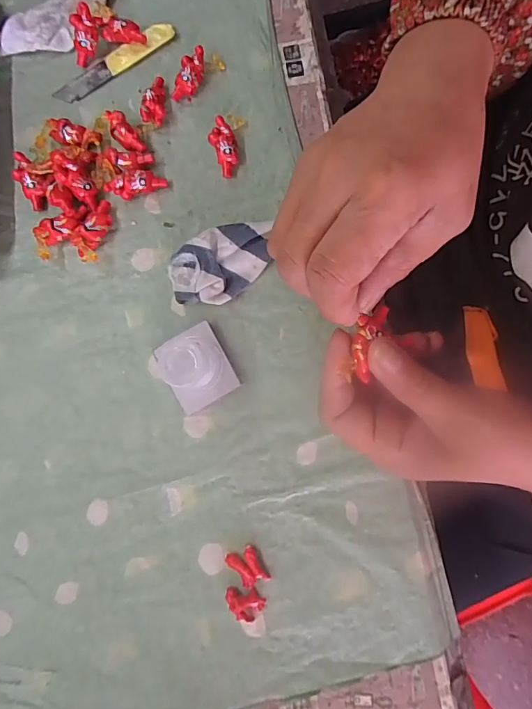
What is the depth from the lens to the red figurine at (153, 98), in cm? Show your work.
Edge pixels: (157, 76), (156, 127)
Real size across the view ~ 3.9 cm
Size in the image = sqrt((157 - 156)**2 + (127 - 76)**2) = 51 px
Focal length ~ 440 px
Distance = focal length * real size / size in the image = 440 * 3.9 / 51 = 33.6 cm
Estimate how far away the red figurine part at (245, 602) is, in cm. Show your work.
Edge pixels: (225, 599), (266, 599)
Real size across the view ~ 2.4 cm
Size in the image = 266 - 225 = 41 px
Distance = focal length * real size / size in the image = 440 * 2.4 / 41 = 25.8 cm
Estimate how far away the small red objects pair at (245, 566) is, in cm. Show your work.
Edge pixels: (232, 551), (251, 589)
Real size across the view ~ 2.6 cm
Size in the image = sqrt((251 - 232)**2 + (589 - 551)**2) = 42 px
Distance = focal length * real size / size in the image = 440 * 2.6 / 42 = 27.2 cm
